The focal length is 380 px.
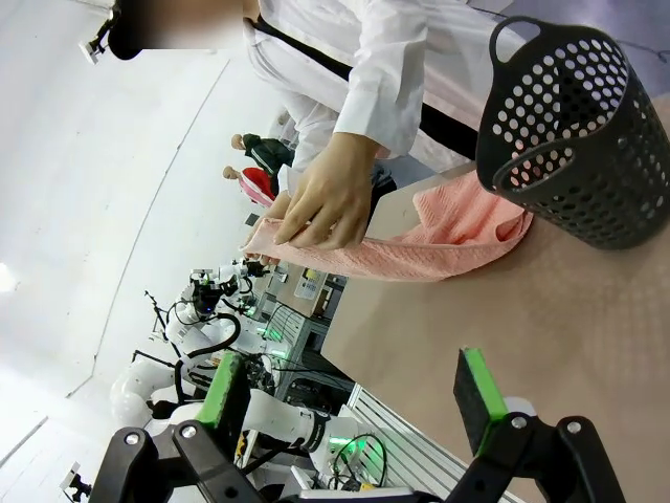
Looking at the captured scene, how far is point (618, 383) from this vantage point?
33.7 centimetres

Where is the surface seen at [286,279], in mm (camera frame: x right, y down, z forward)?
(-365, 157, 2732)

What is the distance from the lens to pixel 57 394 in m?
2.996

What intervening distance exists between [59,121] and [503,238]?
4.208m

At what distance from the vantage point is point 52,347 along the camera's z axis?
3.171m

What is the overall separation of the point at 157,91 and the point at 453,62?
12.245ft

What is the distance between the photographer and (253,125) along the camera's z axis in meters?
3.783

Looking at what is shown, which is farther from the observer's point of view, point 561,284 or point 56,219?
point 56,219

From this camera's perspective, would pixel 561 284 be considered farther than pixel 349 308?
No

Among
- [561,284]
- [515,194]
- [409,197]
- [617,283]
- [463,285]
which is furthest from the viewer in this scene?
[409,197]

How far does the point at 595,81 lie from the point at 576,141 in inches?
9.52

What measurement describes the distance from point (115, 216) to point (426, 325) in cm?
357.8

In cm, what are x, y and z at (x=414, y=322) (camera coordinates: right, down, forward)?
(17.1, 14.2, 81.6)

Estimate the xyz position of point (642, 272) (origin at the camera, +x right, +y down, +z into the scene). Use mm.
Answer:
(376, 19, 358)

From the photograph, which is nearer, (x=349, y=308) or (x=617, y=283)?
(x=617, y=283)

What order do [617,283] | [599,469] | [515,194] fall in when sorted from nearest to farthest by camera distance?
[599,469] → [515,194] → [617,283]

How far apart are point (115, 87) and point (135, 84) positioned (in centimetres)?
22.2

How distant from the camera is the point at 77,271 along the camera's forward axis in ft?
10.629

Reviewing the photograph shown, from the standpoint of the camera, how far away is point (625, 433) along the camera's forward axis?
297 millimetres

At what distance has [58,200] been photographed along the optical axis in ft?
10.179

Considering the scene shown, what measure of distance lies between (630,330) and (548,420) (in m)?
0.158

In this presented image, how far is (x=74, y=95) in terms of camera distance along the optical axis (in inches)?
119.53

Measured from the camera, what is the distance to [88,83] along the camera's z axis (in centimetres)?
307.7
